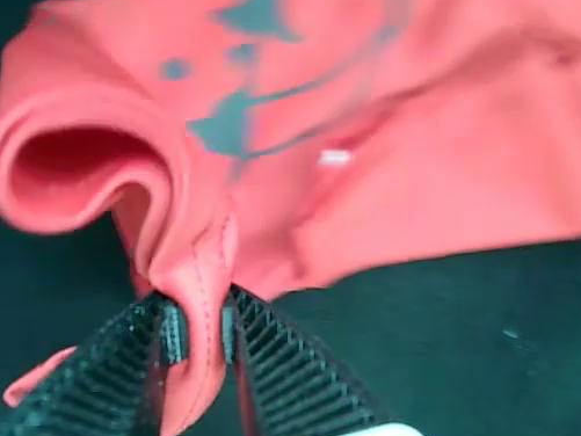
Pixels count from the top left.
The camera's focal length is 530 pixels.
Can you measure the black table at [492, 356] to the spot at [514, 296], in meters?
Roughly 0.031 m.
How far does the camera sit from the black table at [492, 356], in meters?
Roughly 0.250 m.
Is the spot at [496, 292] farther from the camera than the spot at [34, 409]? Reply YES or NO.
YES.
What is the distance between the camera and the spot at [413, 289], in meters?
Roughly 0.235 m.
